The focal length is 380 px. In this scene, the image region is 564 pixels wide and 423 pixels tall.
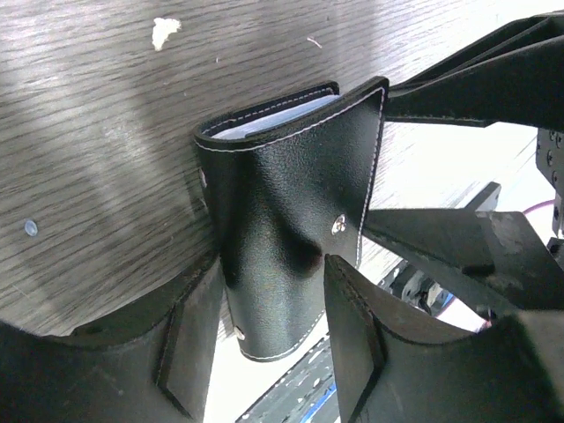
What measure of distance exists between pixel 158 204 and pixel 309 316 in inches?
3.18

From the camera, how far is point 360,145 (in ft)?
0.440

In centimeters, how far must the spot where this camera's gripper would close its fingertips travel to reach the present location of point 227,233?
2.8

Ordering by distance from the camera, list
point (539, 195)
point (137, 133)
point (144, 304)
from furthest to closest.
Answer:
point (539, 195) → point (137, 133) → point (144, 304)

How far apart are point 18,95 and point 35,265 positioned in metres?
0.045

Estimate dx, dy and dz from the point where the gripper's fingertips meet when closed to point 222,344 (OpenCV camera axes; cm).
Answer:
(-2.3, 4.2, 2.4)

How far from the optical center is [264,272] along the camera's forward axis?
0.135 metres

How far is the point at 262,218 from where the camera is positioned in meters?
0.121

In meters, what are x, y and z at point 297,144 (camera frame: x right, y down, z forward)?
(0.005, -0.020, 0.112)

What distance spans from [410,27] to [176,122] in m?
0.141

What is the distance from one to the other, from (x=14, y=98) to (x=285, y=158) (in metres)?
0.069

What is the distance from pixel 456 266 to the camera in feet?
0.467

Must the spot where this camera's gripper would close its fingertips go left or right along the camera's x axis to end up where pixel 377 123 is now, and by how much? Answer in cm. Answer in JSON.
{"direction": "right", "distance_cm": 3.8}

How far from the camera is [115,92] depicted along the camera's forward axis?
10.2 centimetres

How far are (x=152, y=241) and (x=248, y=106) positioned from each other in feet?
0.188

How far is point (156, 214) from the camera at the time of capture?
0.125 meters

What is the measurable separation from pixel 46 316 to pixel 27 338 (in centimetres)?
8.4

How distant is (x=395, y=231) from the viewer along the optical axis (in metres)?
0.170

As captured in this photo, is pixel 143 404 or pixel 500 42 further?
pixel 500 42

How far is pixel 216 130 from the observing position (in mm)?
121

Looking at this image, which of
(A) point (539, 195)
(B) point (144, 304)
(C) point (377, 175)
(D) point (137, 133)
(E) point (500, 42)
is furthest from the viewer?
(A) point (539, 195)

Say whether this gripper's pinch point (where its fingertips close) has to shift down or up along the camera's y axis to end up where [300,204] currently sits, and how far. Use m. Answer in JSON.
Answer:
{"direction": "up", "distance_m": 0.021}

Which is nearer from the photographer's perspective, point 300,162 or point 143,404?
point 143,404

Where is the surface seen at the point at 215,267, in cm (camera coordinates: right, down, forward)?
(-2.3, 1.9, 13.2)

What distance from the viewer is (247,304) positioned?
0.146 metres

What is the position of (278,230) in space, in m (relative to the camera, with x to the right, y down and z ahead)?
(-0.001, 0.006, 0.126)

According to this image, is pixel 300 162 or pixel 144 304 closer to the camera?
pixel 144 304
